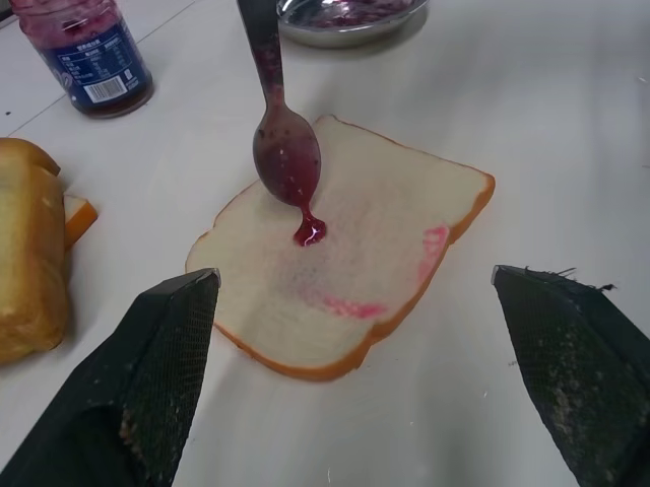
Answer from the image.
**Question:** Guess how far the small glossy blob located at (310, 232) is from the lens.
**Answer:** The camera is 7.2 inches from the small glossy blob located at (310, 232).

**Question:** what depth is the spoon located at (285, 151) at
**Answer:** About 6.3 inches.

**Question:** Find the real distance, not the image one, between the small glossy blob located at (310, 232) and the spoon located at (285, 151).
**Answer:** My estimate is 1.6 inches.

**Question:** distance from the spot at (146, 295) to the spot at (551, 346)?
**Answer:** Roughly 3.1 inches.

**Question:** What is the distance between the camera and the spot at (342, 444)?
**Answer:** I'd say 5.5 inches.

**Question:** Which one is more in the foreground, the spot at (551, 346) or the spot at (34, 327)?
**Answer:** The spot at (551, 346), I think.

